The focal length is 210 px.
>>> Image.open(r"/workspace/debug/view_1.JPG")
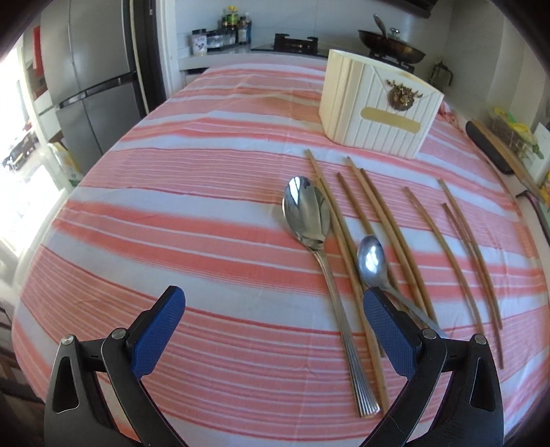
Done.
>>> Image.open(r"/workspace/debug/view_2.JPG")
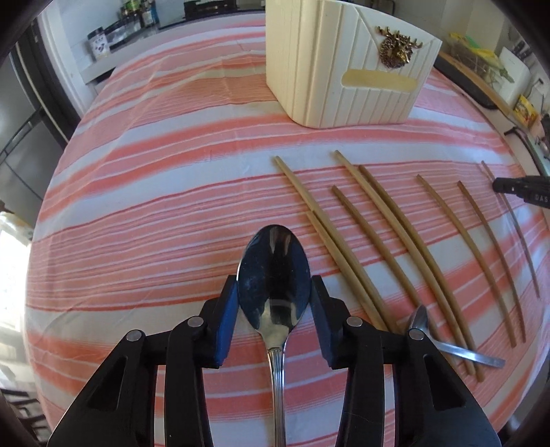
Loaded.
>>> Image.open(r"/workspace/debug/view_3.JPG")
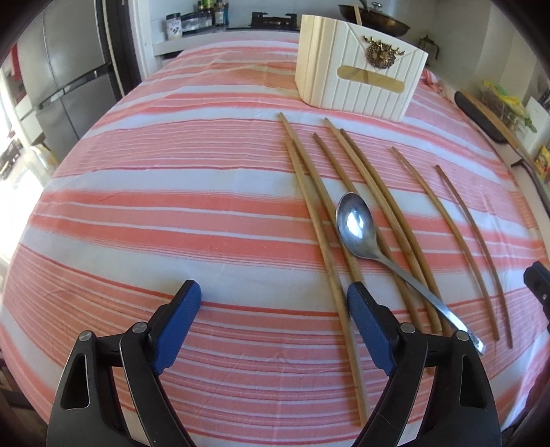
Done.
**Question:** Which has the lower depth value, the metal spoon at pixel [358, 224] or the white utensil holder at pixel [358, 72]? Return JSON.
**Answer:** {"estimate": "metal spoon"}

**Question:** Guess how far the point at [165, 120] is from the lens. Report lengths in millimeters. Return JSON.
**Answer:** {"estimate_mm": 211}

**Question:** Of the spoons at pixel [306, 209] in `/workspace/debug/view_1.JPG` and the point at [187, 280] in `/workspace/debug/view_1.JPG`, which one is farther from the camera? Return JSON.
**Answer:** {"estimate": "spoons at pixel [306, 209] in `/workspace/debug/view_1.JPG`"}

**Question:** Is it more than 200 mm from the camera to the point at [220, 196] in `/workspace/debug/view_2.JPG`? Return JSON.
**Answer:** {"estimate": false}

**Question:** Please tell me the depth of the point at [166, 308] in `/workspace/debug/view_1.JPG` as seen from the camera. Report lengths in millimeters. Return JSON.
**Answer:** {"estimate_mm": 86}

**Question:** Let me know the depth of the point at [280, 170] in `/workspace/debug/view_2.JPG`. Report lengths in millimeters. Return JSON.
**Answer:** {"estimate_mm": 159}

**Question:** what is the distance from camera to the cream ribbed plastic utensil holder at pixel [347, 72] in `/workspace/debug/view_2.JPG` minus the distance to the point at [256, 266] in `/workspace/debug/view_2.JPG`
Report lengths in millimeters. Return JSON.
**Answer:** {"estimate_mm": 23}

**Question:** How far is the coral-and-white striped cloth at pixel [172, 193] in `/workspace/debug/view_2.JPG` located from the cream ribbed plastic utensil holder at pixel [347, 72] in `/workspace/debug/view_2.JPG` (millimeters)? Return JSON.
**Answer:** {"estimate_mm": 169}

